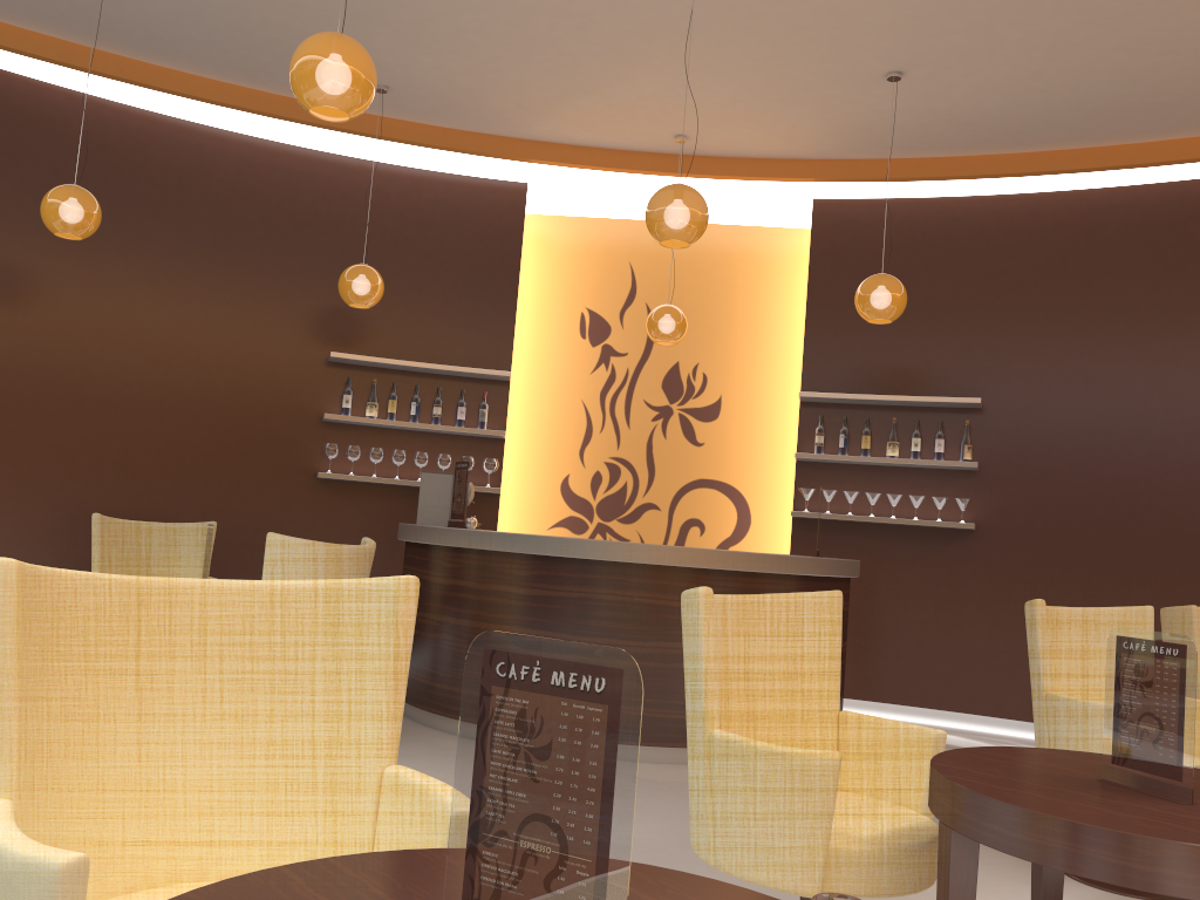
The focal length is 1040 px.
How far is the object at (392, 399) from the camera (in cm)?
767.4
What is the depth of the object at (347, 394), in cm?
757.8
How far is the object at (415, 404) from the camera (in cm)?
770.9
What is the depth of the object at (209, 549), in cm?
559.8
